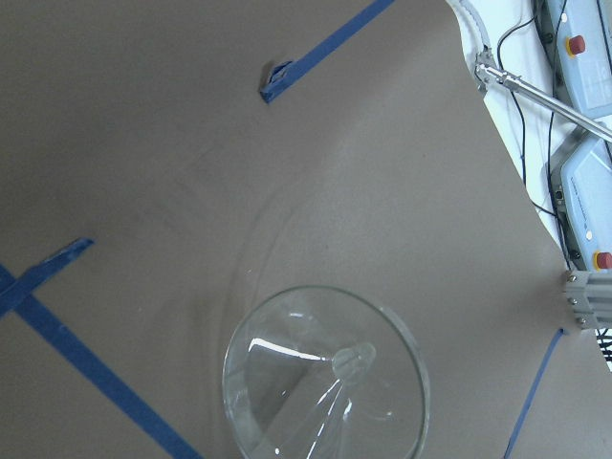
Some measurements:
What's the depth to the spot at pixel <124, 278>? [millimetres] 220 millimetres
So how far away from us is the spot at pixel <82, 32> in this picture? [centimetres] 21.2 centimetres
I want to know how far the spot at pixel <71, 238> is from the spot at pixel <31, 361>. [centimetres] 5.6 centimetres
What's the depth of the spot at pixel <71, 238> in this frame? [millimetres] 204 millimetres
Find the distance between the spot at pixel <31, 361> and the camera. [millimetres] 191 millimetres
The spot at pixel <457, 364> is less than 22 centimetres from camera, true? No
